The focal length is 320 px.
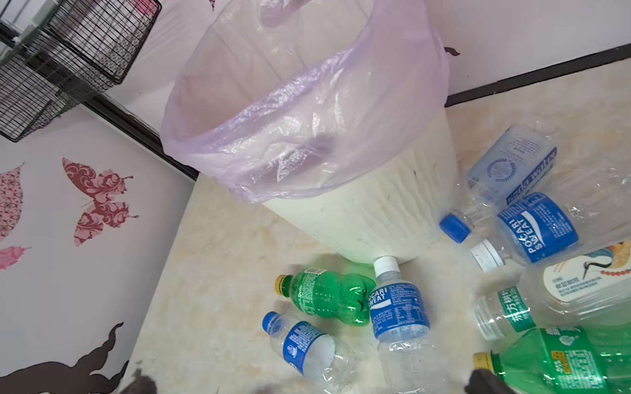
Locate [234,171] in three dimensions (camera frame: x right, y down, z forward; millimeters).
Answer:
(-62, -18, 242)

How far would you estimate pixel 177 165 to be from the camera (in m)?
0.877

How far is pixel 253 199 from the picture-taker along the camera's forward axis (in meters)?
0.249

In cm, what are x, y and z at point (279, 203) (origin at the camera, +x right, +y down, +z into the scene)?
(-3.5, 0.6, 30.4)

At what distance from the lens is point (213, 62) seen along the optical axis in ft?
1.288

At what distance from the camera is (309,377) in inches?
15.20

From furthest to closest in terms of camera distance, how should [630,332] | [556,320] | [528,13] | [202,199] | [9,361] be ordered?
[202,199], [9,361], [528,13], [556,320], [630,332]

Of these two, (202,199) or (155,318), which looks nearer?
(155,318)

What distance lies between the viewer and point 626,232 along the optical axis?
304mm

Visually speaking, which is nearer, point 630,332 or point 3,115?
point 630,332

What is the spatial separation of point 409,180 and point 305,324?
0.766 ft

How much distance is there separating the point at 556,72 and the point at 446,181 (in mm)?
258

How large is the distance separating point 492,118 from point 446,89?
10.53 inches

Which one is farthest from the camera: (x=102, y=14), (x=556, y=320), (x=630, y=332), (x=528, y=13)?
(x=102, y=14)

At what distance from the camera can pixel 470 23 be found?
0.461 m

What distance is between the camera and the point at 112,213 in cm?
73.8

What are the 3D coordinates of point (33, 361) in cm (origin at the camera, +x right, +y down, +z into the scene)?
(-53.5, 29.5, 59.2)

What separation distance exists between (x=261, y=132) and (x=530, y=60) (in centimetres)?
47.4

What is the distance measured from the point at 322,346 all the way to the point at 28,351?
592mm

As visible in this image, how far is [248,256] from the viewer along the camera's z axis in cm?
61.5

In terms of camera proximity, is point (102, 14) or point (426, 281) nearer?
point (426, 281)

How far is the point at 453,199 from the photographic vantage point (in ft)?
1.305

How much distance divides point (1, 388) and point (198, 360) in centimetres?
35.2
